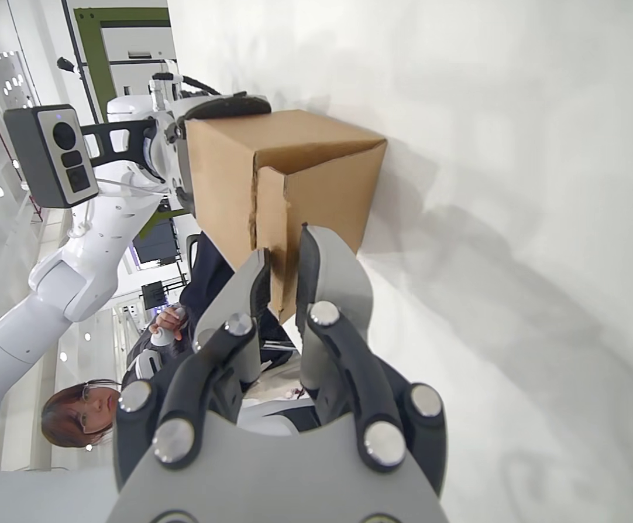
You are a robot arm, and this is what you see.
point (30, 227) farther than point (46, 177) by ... 4.634 m
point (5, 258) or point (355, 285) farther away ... Point (5, 258)
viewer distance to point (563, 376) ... 0.108 m
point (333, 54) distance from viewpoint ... 0.152 m
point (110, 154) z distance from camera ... 0.213 m
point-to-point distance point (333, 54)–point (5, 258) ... 6.570 m
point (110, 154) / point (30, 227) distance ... 7.194 m
